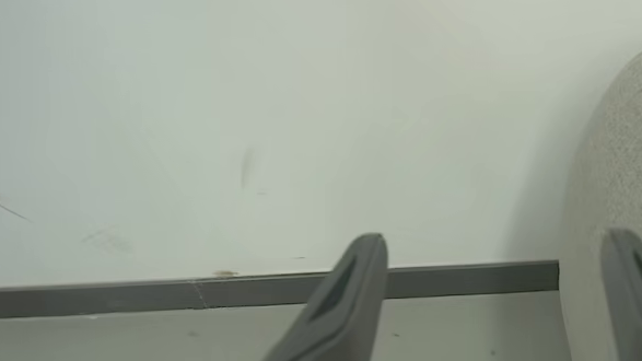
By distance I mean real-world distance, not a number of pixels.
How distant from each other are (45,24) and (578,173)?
0.400 meters

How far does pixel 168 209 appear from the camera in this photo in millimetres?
566

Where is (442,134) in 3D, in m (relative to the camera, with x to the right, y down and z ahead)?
(0.102, -0.040, 0.452)

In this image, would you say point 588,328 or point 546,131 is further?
point 546,131

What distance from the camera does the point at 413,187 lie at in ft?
1.617

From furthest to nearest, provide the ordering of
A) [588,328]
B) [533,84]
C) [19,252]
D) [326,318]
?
[19,252]
[533,84]
[588,328]
[326,318]

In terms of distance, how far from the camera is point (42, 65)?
48.7 centimetres

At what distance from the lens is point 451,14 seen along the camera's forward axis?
389mm

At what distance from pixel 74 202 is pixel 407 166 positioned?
320 millimetres

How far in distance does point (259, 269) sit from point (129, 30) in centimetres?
26.2

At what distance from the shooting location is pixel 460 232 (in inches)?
20.42

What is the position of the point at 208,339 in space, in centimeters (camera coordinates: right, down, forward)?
(-11.6, 17.0, 61.2)

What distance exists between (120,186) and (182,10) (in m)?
0.196

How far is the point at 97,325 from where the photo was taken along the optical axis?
66.6 centimetres

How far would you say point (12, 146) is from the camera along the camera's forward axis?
0.547 metres

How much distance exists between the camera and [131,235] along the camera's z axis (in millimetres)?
597

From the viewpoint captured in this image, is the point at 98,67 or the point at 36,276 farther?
the point at 36,276

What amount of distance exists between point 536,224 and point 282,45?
27.9cm

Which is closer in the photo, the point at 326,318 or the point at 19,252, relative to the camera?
the point at 326,318

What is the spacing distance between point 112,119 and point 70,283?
24.7 cm

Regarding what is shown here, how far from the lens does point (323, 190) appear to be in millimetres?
517

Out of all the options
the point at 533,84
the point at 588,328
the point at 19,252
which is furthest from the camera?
the point at 19,252

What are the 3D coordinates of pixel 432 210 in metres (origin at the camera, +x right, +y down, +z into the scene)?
(0.105, 0.028, 0.506)
